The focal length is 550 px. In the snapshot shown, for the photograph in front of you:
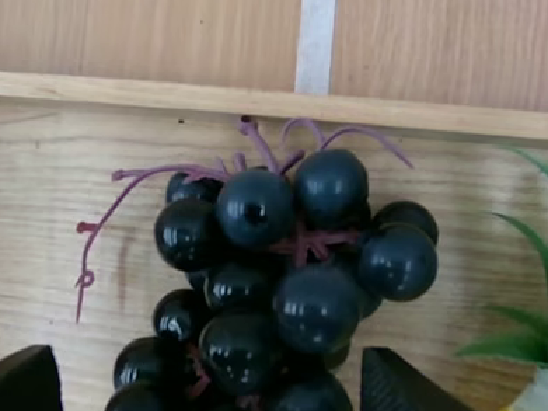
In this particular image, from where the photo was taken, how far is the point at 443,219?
0.18 metres

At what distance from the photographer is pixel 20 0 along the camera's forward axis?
206 mm

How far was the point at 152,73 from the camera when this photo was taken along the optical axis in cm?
19.8

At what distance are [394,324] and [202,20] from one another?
0.412ft

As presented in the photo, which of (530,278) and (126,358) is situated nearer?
(126,358)

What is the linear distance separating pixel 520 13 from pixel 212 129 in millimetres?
111

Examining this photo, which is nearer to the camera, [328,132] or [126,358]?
[126,358]

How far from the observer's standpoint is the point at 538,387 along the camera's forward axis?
13.5 cm

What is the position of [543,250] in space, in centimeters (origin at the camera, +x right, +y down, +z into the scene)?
(7.4, 1.2, 14.8)

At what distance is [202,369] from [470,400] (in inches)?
3.47

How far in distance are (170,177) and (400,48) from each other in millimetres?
90

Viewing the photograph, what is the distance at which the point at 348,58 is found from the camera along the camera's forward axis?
0.19 meters

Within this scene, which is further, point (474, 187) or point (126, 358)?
point (474, 187)

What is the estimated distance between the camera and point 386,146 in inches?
7.01

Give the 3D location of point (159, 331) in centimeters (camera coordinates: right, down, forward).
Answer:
(-3.4, 3.7, 15.9)

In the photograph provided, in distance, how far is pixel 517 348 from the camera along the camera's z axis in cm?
14.0

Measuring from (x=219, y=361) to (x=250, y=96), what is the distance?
0.08m

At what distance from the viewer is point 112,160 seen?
0.19 metres

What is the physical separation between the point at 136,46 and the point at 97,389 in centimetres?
12.3

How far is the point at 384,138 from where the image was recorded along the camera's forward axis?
6.93 inches

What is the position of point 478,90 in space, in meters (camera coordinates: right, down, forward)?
(0.069, -0.039, 0.184)
